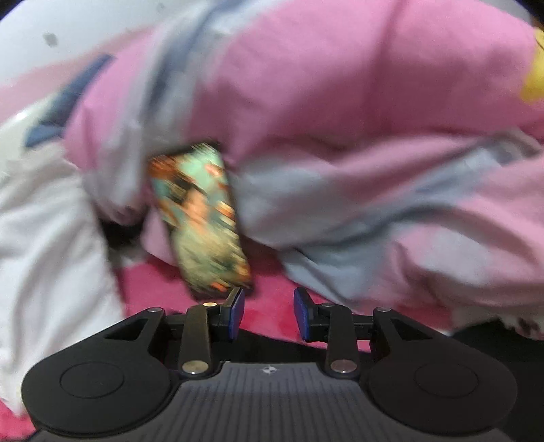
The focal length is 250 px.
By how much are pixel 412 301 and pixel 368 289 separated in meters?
0.041

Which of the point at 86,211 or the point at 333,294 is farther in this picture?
the point at 86,211

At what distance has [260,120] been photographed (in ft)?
0.527

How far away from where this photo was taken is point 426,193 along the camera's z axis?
13.0cm

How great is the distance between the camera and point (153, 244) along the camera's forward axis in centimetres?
22.4

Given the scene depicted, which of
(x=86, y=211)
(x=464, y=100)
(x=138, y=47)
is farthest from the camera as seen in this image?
(x=86, y=211)

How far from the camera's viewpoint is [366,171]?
5.89 inches

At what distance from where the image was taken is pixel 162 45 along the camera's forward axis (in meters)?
0.143

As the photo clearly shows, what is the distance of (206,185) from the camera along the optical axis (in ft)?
0.636

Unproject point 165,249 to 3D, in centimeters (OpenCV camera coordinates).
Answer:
(-9.8, 1.5, 22.2)

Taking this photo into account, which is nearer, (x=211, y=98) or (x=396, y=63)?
(x=396, y=63)

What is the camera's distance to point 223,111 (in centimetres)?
16.1

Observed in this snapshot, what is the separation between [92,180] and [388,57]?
0.289 m

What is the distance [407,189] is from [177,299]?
0.216 m

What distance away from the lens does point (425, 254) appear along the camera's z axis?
0.126 meters

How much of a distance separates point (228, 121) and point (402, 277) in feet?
0.522

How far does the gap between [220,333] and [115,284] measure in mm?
235

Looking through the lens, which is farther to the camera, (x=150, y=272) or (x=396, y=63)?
(x=150, y=272)

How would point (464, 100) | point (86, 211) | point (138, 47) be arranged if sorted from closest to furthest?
point (464, 100), point (138, 47), point (86, 211)

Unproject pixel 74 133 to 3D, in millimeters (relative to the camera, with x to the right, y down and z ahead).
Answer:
(-203, -103, 190)

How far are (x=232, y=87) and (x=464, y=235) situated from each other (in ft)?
0.553

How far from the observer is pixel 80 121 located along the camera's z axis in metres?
0.181

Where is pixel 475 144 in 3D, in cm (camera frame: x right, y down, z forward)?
(12.8, -5.5, 11.3)
